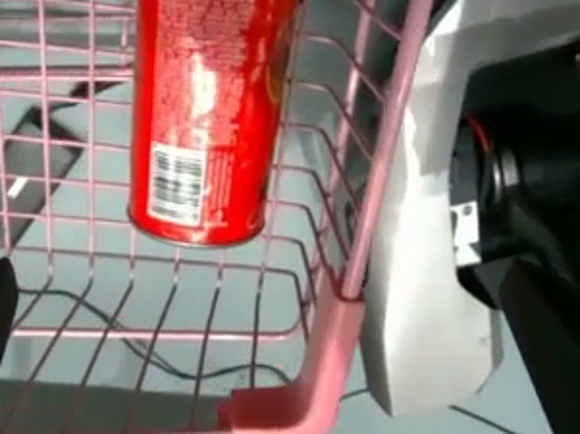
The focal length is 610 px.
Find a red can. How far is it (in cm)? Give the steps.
Pixel: (207, 105)
Edges: (134, 91), (281, 98)
Span in the image = sqrt((281 - 134)^2 + (98 - 91)^2) = 147 px
True span: about 5.9 cm
Distance = focal length * true span / span in the image = 610 * 5.9 / 147 = 24.5 cm
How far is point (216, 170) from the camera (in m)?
0.249
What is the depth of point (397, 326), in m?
0.826
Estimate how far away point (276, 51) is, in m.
0.233
